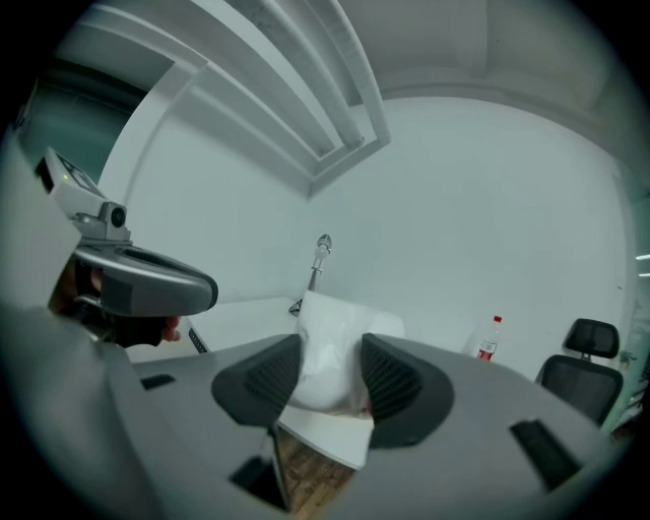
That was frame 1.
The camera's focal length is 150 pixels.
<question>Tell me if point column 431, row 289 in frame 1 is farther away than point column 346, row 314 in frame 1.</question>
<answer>yep</answer>
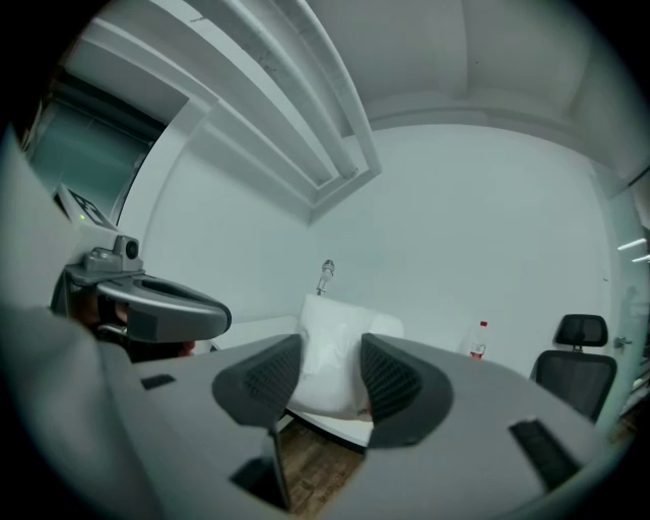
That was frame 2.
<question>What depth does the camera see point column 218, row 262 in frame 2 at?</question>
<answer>65.7 centimetres</answer>
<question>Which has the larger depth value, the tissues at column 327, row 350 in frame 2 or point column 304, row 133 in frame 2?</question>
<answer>point column 304, row 133 in frame 2</answer>
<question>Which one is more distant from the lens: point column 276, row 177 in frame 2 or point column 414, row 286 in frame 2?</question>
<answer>point column 276, row 177 in frame 2</answer>
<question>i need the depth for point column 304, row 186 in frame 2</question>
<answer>112.2 centimetres</answer>
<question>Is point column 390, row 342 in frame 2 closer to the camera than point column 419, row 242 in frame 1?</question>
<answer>yep</answer>
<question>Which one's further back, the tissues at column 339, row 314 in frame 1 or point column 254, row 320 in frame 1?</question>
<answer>point column 254, row 320 in frame 1</answer>
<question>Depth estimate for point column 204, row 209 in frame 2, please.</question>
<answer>57.6 centimetres</answer>
